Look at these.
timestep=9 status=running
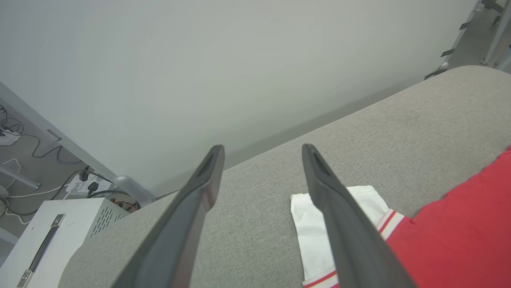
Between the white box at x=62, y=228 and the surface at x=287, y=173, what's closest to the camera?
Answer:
the surface at x=287, y=173
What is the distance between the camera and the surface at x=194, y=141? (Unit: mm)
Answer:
527 mm
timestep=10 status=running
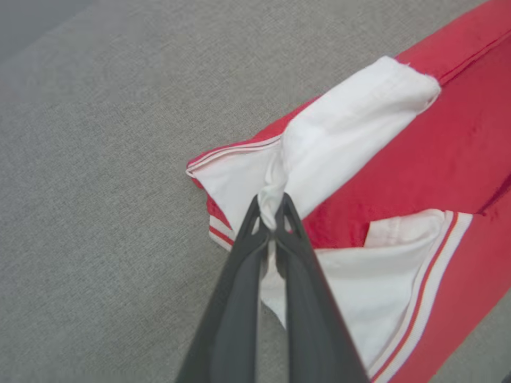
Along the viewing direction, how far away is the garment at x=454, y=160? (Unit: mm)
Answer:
189 mm
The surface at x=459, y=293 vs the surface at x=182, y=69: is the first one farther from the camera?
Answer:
no
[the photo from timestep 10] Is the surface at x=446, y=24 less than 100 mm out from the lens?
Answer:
no
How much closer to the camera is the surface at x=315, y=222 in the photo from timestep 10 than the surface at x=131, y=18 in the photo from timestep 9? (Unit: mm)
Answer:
120 mm
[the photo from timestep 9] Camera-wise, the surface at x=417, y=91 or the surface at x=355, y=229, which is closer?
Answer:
the surface at x=355, y=229
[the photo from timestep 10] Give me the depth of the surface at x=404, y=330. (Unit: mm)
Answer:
165 mm
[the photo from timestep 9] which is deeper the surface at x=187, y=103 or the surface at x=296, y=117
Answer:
the surface at x=296, y=117
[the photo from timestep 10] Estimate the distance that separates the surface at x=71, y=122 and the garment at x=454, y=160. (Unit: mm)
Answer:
296 mm
